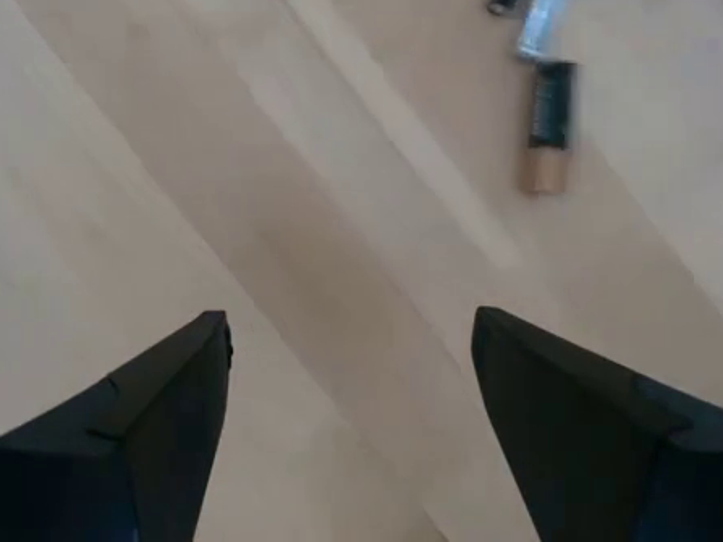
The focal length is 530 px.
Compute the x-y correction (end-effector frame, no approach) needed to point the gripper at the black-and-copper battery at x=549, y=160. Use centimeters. 7.9 right, then 1.9 up
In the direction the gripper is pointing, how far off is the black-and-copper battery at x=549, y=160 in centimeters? 9.5
